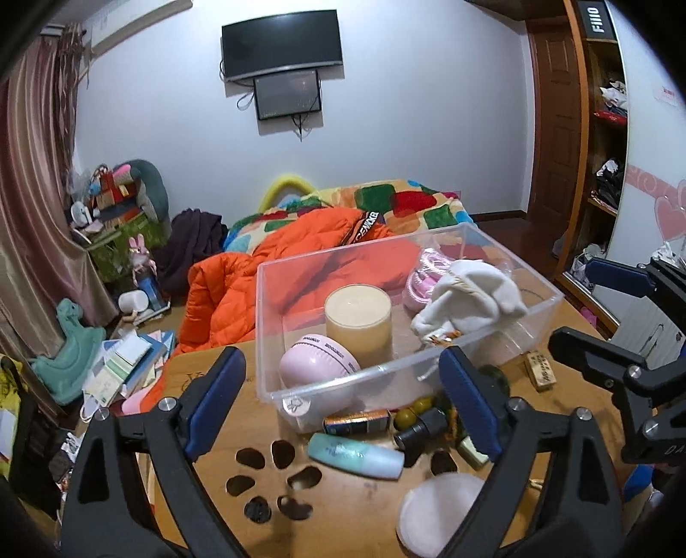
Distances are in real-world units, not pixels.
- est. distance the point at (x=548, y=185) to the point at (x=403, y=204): 188 cm.
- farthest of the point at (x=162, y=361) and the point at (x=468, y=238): The point at (x=162, y=361).
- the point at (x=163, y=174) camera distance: 141 cm.
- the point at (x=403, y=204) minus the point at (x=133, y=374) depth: 38 cm.
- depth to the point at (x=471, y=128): 166 cm.
